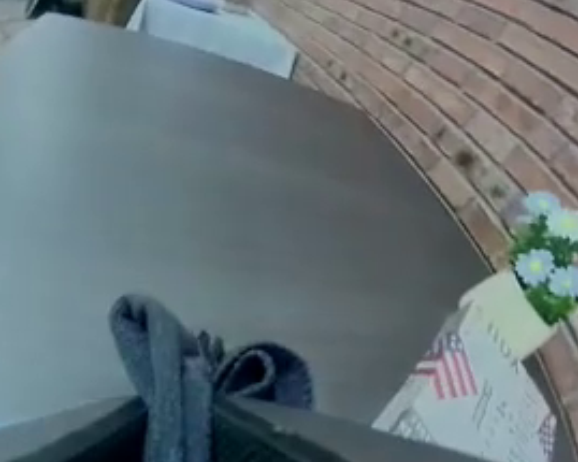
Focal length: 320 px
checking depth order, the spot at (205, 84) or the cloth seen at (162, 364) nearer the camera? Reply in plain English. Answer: From the camera's viewpoint, the closer of the spot at (205, 84) and the cloth seen at (162, 364) is the cloth seen at (162, 364).
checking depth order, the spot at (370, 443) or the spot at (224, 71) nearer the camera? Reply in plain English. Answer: From the camera's viewpoint, the closer of the spot at (370, 443) and the spot at (224, 71) is the spot at (370, 443).
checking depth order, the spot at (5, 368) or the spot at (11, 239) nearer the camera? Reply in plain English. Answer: From the camera's viewpoint, the closer of the spot at (5, 368) and the spot at (11, 239) is the spot at (5, 368).
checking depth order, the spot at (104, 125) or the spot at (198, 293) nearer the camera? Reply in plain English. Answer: From the camera's viewpoint, the closer of the spot at (104, 125) and the spot at (198, 293) is the spot at (198, 293).
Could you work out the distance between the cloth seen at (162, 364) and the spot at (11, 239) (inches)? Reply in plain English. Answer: The straight-line distance between the cloth seen at (162, 364) and the spot at (11, 239) is 6.0 inches.
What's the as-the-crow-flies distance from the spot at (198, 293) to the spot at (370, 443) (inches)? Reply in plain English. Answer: The 3D distance between the spot at (198, 293) and the spot at (370, 443) comes to 6.4 inches.
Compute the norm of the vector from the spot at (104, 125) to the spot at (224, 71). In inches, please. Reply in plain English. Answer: As the crow flies, the spot at (104, 125) to the spot at (224, 71) is 13.9 inches.
